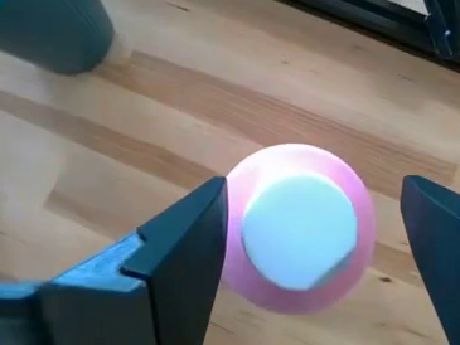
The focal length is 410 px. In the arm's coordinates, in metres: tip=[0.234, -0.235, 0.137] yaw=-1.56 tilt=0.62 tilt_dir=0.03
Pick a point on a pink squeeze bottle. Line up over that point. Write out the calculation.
Pink squeeze bottle: pixel (295, 224)
Where the gripper would land: (323, 189)
Gap right in the picture ≈ -0.008 m
Gap up in the picture ≈ -0.009 m
Picture right, in the arm's axes = (cos(yaw), sin(yaw)) = (cos(-1.56), sin(-1.56)) = (0.011, -1.000)
Picture up, in the arm's axes = (-sin(yaw), cos(yaw)) = (1.000, 0.011)
Move = gap right · picture right + gap up · picture up = -0.008 · (0.011, -1.000) + (-0.009) · (1.000, 0.011) = (-0.009, 0.008) m
Goal = tip + move = (0.234, -0.235) + (-0.009, 0.008) = (0.225, -0.227) m
Distance to move = √((-0.009)² + 0.008²) = 0.012 m
Lined up already (within 0.02 m)? 0.012 < 0.02, so yes
